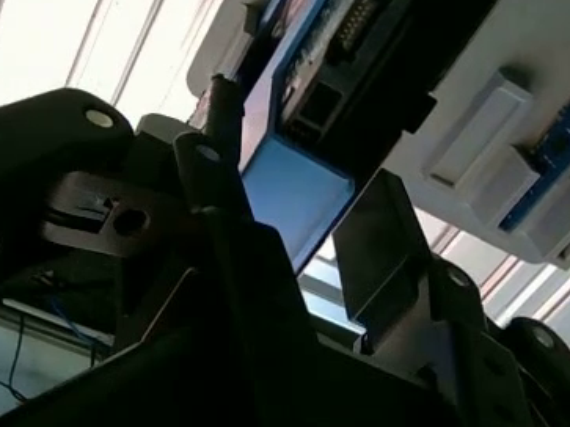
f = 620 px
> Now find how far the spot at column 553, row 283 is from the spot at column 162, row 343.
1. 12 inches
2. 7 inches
1. 12 inches
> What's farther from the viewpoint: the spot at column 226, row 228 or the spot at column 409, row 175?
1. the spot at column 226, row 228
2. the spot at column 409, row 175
2. the spot at column 409, row 175
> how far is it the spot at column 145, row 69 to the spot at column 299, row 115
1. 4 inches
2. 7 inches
2. 7 inches
